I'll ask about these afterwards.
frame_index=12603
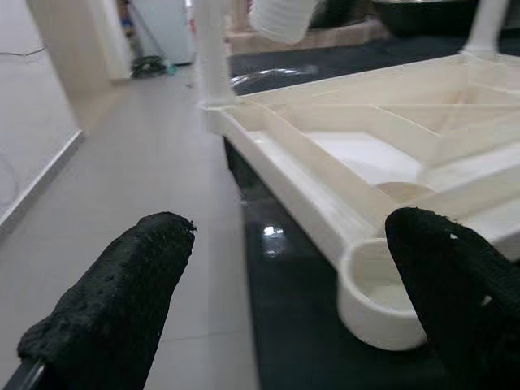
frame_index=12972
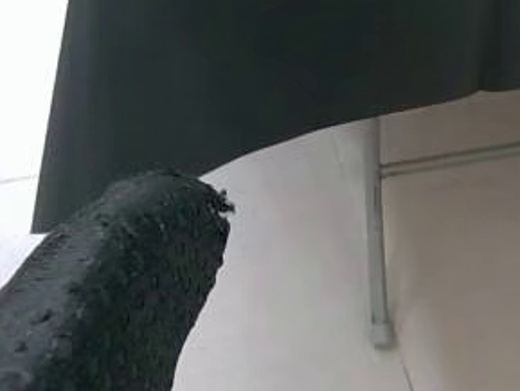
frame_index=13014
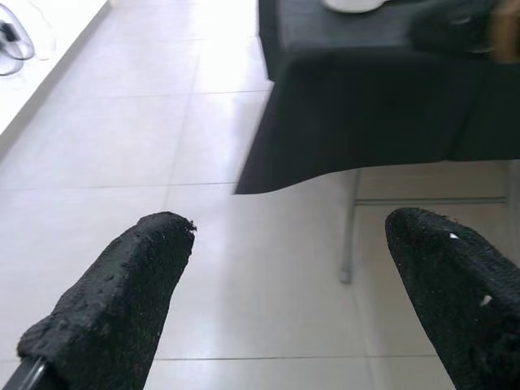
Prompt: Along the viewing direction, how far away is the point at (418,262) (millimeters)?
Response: Around 84mm.

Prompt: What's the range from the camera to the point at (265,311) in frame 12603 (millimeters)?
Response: Around 189mm.

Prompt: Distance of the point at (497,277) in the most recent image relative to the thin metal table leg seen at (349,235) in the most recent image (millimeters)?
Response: Around 905mm.

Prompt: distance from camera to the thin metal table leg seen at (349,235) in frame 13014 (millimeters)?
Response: Around 938mm.

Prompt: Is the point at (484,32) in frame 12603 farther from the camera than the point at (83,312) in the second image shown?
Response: Yes.

